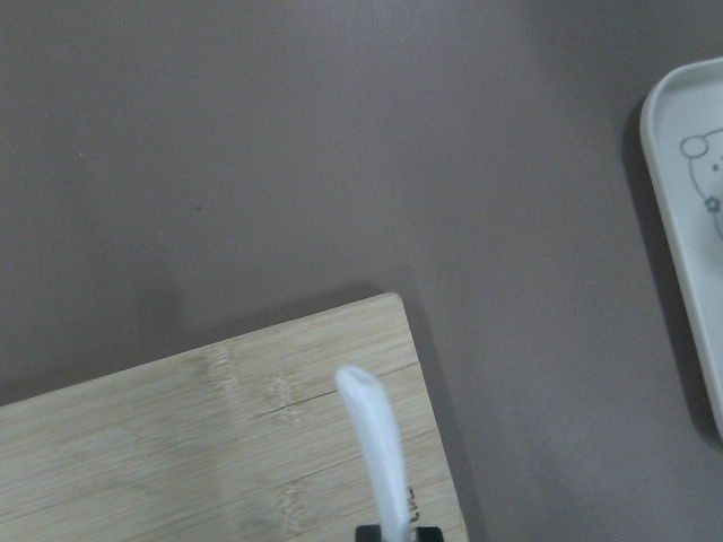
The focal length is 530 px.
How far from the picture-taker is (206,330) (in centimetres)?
23.4

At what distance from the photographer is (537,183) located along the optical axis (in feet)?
0.893

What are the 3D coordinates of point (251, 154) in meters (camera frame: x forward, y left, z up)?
(0.243, 0.051, 0.056)

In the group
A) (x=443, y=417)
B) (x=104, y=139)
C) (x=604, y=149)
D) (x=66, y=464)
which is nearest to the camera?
(x=66, y=464)

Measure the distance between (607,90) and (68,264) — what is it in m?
0.281

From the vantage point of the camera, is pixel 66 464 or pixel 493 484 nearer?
pixel 66 464

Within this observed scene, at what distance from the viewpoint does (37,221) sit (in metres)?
0.223

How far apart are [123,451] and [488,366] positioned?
16.8 centimetres

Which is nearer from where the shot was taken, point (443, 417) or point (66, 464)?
point (66, 464)

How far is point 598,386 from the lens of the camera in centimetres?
27.2

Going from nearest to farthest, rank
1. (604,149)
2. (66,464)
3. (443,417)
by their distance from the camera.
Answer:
(66,464)
(443,417)
(604,149)

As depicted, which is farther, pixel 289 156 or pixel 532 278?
pixel 532 278

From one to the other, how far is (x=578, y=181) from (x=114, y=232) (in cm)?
22.9

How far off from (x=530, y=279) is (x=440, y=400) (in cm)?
7.7

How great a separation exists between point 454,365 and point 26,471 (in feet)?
0.611

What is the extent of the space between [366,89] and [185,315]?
137mm

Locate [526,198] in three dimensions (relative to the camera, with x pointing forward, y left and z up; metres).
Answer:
(0.271, -0.085, 0.039)

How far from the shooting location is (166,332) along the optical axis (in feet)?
0.756

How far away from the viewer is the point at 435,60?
10.40 inches

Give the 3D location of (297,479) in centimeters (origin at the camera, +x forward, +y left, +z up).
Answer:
(22.2, 2.7, -8.7)

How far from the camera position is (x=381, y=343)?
0.234 m

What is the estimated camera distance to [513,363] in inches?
10.38

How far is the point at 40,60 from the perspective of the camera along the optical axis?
0.743ft
